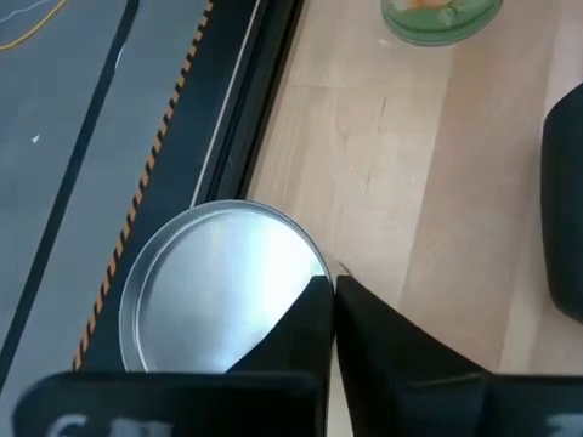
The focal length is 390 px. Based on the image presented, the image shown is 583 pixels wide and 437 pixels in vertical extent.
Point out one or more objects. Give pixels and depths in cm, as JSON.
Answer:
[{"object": "silver-topped can", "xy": [220, 287], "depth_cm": 12.3}]

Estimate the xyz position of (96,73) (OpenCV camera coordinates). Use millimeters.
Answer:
(-784, -583, 1582)

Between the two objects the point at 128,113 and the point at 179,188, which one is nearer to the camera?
the point at 179,188

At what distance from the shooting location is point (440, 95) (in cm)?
20.4

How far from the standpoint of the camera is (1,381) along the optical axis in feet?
4.420

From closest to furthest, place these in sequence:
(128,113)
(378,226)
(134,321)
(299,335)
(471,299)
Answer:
(299,335), (134,321), (471,299), (378,226), (128,113)

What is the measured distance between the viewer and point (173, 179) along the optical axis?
234 millimetres

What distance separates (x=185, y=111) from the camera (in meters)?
0.245

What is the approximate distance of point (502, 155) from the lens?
0.613 ft

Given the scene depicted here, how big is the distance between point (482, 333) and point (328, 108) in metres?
0.140

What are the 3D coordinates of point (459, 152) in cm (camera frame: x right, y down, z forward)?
(8.3, -3.3, 19.4)

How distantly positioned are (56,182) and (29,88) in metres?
0.532

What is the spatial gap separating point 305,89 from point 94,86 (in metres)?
1.618

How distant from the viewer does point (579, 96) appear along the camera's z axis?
0.146 m

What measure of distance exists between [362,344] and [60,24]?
215.7cm

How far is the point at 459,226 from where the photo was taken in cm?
18.6

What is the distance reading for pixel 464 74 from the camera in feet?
0.663

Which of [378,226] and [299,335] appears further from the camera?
[378,226]
